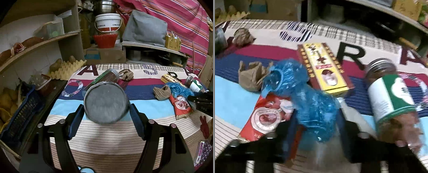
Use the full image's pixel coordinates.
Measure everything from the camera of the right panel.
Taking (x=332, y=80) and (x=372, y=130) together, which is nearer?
(x=372, y=130)

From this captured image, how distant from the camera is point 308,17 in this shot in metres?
0.640

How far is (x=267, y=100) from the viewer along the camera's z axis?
0.149 m

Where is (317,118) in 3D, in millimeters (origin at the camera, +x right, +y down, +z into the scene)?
(-3, 29, 111)

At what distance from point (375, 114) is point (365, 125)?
1.9 cm

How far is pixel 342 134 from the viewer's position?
96mm

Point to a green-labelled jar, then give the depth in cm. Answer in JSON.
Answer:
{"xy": [392, 95], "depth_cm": 13.3}

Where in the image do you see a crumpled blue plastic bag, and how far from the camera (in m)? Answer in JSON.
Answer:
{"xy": [307, 99], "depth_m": 0.120}

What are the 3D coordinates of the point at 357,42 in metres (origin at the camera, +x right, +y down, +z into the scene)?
(0.089, -0.105, 0.284)

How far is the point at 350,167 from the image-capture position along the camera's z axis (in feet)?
0.398

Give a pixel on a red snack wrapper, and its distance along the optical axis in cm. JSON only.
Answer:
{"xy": [265, 118], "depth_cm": 13.5}

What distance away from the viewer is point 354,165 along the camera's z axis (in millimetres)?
123

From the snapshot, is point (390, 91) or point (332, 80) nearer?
point (390, 91)

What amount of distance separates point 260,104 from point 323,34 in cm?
22.2

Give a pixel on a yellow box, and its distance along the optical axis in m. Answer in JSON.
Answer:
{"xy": [324, 69], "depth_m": 0.190}

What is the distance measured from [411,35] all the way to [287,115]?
31.04 inches

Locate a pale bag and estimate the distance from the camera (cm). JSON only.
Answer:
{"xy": [351, 114], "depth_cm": 14.6}

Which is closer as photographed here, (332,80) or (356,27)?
(332,80)

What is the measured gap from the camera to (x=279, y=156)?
0.069 metres

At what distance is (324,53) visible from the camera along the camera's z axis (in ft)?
0.708

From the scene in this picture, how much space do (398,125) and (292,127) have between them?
10.8 centimetres

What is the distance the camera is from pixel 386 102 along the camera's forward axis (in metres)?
0.134
